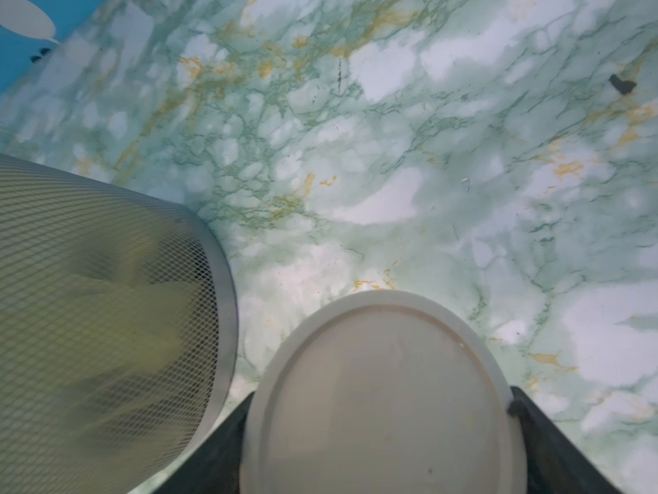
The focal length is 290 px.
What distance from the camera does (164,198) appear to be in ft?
0.939

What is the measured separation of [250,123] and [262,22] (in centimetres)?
8.1

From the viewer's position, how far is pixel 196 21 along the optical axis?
28.6 centimetres

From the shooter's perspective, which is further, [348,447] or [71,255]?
[71,255]

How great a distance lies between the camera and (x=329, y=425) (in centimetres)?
8.0

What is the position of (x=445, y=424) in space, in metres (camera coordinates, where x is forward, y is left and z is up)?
(0.076, -0.033, -0.046)

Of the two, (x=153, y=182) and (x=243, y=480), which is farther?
(x=153, y=182)

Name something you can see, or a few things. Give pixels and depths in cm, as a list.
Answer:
- round beige lid [385, 405]: 7.9 cm

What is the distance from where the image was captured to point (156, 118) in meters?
0.301

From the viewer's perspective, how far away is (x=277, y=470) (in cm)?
7.8

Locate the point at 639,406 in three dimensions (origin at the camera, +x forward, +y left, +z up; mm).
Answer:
(115, -148, -72)

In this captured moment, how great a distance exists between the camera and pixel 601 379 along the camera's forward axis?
0.403 ft

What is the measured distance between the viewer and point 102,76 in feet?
1.145

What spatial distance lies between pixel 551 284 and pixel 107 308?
239 millimetres

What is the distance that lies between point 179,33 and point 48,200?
8.29 inches

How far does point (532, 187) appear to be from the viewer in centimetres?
14.4

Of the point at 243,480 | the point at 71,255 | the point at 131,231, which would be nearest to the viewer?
the point at 243,480

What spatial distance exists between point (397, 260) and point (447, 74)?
0.115m
